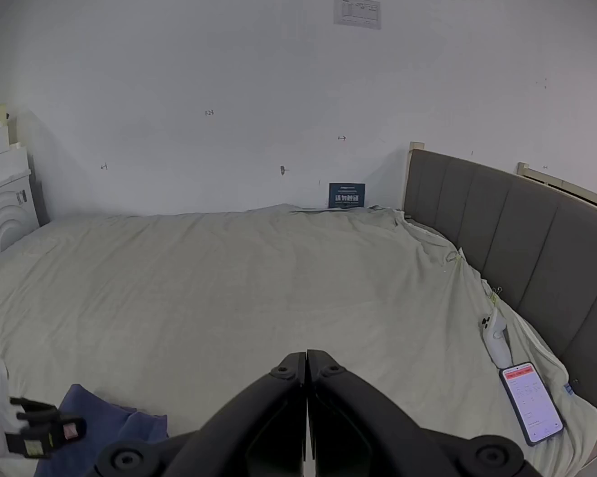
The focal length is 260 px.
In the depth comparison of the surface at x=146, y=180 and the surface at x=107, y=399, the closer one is the surface at x=107, y=399.
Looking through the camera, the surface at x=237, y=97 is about 102.8 cm away.
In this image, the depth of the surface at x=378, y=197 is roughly 123.8 cm.
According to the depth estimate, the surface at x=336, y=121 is 108.8 cm from the camera.
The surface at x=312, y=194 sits 122.0 cm from the camera.
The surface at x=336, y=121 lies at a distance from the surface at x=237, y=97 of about 46.4 cm.
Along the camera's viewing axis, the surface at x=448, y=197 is 75.3 cm out.
